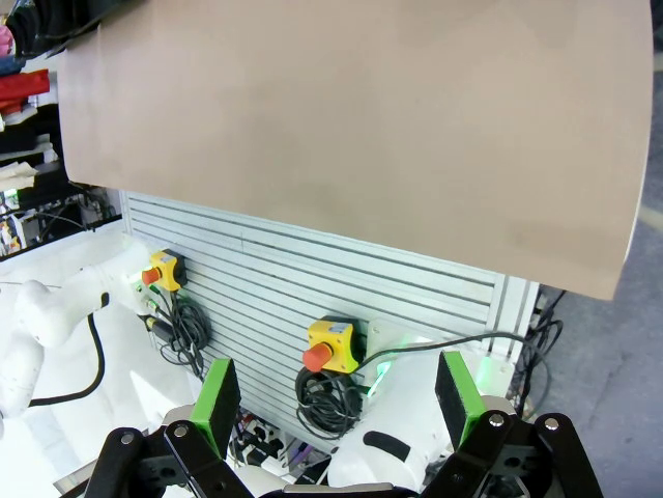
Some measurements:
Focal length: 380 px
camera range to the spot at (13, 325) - 66.0 cm
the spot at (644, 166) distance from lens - 22.7 cm
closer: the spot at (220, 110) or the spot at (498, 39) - the spot at (498, 39)
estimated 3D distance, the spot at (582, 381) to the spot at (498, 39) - 138.5 cm
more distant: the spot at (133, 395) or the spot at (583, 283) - the spot at (133, 395)
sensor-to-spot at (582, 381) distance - 116.0 cm
